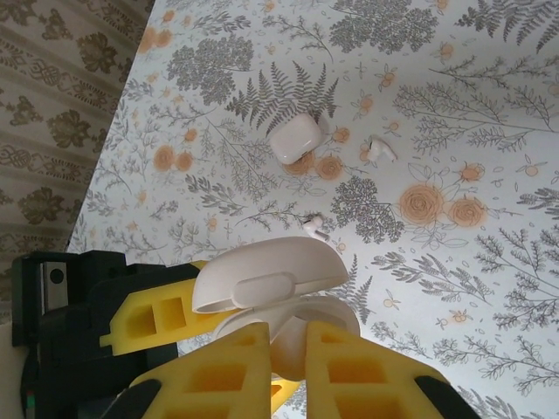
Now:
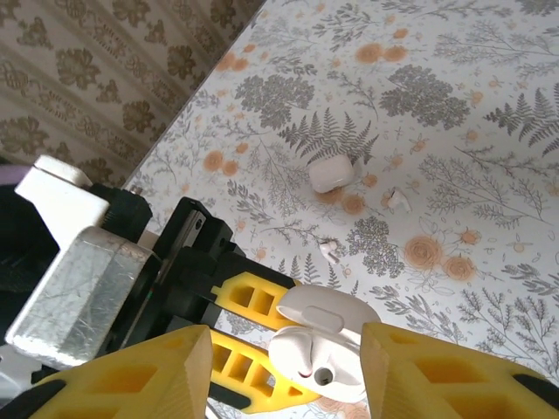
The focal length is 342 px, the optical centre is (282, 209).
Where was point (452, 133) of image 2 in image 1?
[423, 53]
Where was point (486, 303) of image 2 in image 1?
[507, 245]
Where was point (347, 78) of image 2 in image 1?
[286, 20]
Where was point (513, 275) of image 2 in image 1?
[531, 205]
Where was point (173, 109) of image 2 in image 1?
[108, 110]
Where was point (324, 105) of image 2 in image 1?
[268, 60]
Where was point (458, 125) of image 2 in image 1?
[428, 41]
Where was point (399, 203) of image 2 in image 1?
[381, 153]
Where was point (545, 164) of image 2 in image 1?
[542, 61]
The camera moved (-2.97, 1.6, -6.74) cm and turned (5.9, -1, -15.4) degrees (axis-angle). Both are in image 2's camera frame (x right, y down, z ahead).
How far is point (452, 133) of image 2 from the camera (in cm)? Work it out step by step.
In image 1: (423, 53)
Lens distortion: small
Corrected for the turn = (423, 53) rotated by (-5.9, 1, 15.4) degrees = (456, 134)
Shift in x = 456 - 452 = 4 px, too small to triangulate
Depth by eye ~ 44.0 cm
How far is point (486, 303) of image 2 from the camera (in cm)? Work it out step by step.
In image 1: (507, 245)
Lens distortion: small
Corrected for the turn = (507, 245) rotated by (-5.9, 1, 15.4) degrees = (498, 343)
Shift in y = 343 - 303 = 40 px
Pixels from centre = 343 - 209 = 134 px
Depth = (focal length * move down - pixels from centre * move ahead) / shift = (342 * 1.6 - 134 * (-6.74)) / 40 = (547.2 - (-903.16)) / 40 = 1450.36 / 40 = 36.3 cm
